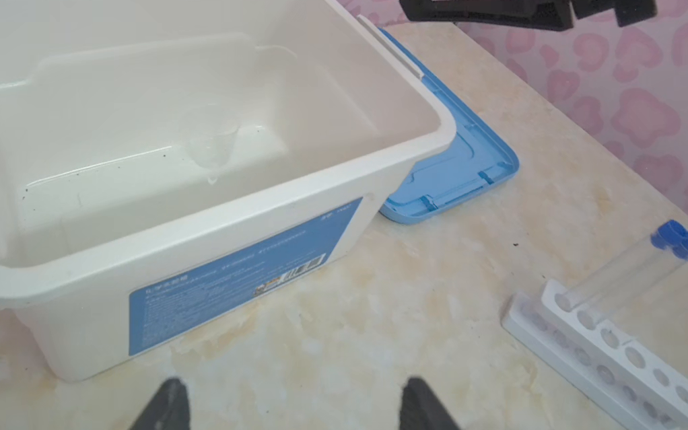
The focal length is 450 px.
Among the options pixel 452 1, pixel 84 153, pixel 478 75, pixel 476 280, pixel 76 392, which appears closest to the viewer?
pixel 452 1

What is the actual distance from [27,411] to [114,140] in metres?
0.221

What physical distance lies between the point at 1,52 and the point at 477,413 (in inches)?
18.32

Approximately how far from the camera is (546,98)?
857mm

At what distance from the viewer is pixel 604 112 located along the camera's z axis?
0.800 m

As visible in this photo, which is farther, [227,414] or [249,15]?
[249,15]

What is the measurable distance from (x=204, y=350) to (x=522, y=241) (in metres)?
0.380

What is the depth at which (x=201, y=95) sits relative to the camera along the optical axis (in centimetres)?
44.1

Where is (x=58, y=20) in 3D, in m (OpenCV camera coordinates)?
(-0.219, -0.139, 0.308)

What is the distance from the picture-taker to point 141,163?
43.9 cm

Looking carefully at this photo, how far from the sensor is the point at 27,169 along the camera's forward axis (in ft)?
1.228

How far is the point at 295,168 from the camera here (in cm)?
50.6

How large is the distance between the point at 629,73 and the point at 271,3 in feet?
2.029

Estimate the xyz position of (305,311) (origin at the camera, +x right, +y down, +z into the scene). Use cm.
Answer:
(-3.7, 7.7, 41.8)

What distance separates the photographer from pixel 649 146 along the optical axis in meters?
0.769

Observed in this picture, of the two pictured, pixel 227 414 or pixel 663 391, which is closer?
pixel 227 414

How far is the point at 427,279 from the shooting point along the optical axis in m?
0.484

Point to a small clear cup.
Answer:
(209, 143)
